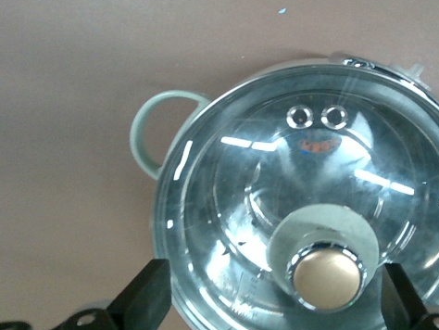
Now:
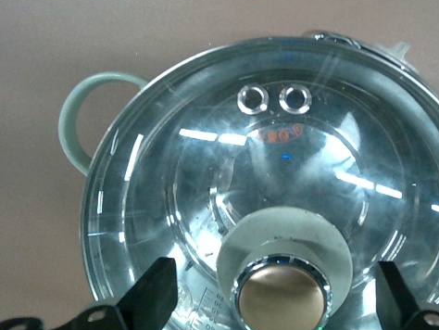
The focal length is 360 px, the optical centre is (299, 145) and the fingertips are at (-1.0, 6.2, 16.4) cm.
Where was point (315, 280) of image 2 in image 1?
[352, 261]
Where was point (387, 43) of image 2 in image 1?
[403, 60]
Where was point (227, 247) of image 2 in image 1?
[278, 236]
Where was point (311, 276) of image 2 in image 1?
[348, 258]
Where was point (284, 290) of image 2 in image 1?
[328, 269]
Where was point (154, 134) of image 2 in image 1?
[209, 143]
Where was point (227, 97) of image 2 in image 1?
[273, 112]
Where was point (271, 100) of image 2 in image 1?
[315, 117]
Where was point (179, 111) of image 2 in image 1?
[232, 123]
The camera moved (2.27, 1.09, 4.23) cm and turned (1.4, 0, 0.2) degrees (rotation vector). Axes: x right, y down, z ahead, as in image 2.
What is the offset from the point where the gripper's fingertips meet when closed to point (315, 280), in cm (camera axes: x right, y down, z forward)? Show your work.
In image 1: (352, 261)
Lens distortion: small
Corrected for the turn = (352, 261) rotated by (-1.4, 0, -0.2) degrees = (353, 271)
Disparity in x = 353 - 315 = 38 px
Pixels from centre = 353 - 299 = 54 px
Depth = (focal length * move right - pixels from centre * move ahead) / disparity = (360 * 2.27 - 54 * 4.23) / 38 = (817.2 - 228.42) / 38 = 588.78 / 38 = 15.5 cm
Right of the camera = (x - centre x) * depth / focal length = (315 - 299) * 15.5 / 360 = 0.7 cm
Down from the camera = (y - centre y) * depth / focal length = (280 - 145) * 15.5 / 360 = 5.8 cm
From the fingertips = (right, down, depth) - fingertips = (0.7, 5.8, 15.5) - (-1.0, 6.2, 16.4) = (1.7, -0.4, -0.9) cm
Between the fingers? yes
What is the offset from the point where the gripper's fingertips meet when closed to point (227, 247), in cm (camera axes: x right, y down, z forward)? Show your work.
In image 1: (278, 236)
Lens distortion: small
Corrected for the turn = (278, 236) rotated by (-1.4, 0, -0.2) degrees = (278, 245)
Disparity in x = 278 - 227 = 51 px
Pixels from centre = 278 - 299 = -21 px
Depth = (focal length * move right - pixels from centre * move ahead) / disparity = (360 * 2.27 - (-21) * 4.23) / 51 = (817.2 - (-88.83)) / 51 = 906.03 / 51 = 17.8 cm
Right of the camera = (x - centre x) * depth / focal length = (227 - 299) * 17.8 / 360 = -3.6 cm
Down from the camera = (y - centre y) * depth / focal length = (247 - 145) * 17.8 / 360 = 5.0 cm
From the fingertips = (right, down, depth) - fingertips = (-3.6, 5.0, 17.8) - (-1.0, 6.2, 16.4) = (-2.6, -1.2, 1.4) cm
Between the fingers? maybe
